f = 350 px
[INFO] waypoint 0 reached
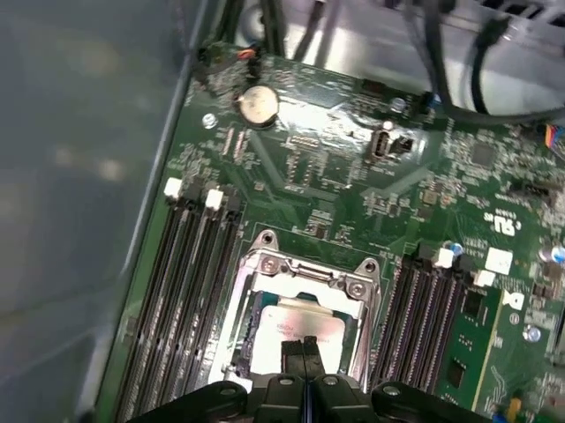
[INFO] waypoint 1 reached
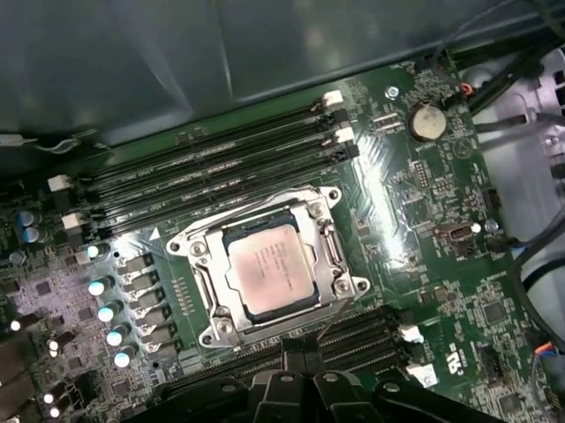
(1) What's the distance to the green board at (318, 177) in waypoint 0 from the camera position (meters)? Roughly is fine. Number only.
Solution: 0.19
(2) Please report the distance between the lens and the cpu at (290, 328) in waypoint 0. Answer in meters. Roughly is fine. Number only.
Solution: 0.17
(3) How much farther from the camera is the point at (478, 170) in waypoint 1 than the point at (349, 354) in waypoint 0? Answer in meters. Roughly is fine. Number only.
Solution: 0.03
